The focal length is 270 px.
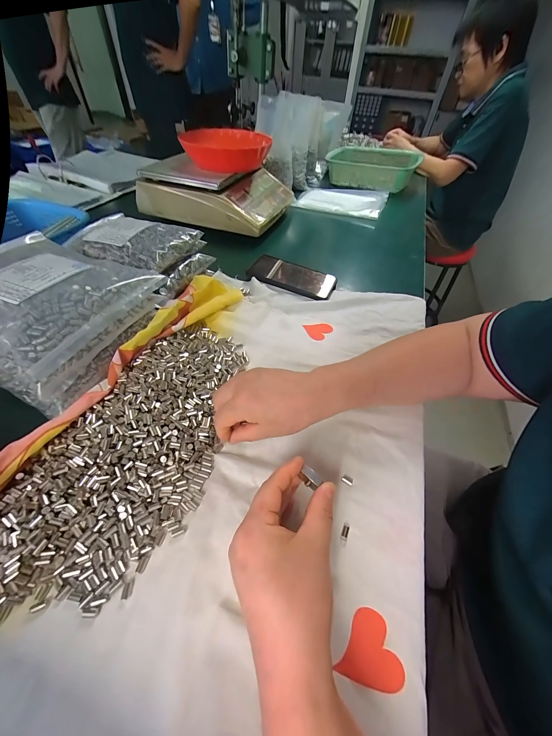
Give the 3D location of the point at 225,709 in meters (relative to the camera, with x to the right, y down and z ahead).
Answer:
(-0.033, 0.219, 0.172)

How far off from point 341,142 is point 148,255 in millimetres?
1332

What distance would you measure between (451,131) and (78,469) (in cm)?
161.2

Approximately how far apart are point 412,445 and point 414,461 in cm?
1.9

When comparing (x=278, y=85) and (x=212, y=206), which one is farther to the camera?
(x=278, y=85)

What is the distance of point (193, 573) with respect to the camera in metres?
0.222

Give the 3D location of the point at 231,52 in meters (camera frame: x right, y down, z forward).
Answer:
(-0.168, -1.204, 1.024)

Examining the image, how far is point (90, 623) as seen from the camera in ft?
0.655

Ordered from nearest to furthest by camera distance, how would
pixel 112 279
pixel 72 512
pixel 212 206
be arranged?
1. pixel 72 512
2. pixel 112 279
3. pixel 212 206

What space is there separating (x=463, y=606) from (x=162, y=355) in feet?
1.565

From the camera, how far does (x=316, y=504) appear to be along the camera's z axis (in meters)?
0.206

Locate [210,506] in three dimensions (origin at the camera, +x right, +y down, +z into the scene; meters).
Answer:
(-0.062, 0.132, 0.256)

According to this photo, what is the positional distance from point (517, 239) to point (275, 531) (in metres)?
1.838

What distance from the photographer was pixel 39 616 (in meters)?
0.200

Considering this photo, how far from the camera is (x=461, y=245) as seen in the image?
119.9 cm

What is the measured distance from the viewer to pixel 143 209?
0.646 metres

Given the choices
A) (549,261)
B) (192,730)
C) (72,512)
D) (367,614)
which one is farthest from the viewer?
(549,261)

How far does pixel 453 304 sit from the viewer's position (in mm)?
1574

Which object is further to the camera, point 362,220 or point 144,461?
point 362,220

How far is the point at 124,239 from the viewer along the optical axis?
0.389 metres

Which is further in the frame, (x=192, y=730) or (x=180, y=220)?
(x=180, y=220)

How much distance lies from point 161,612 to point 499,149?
146.9cm

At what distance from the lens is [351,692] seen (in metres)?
0.182
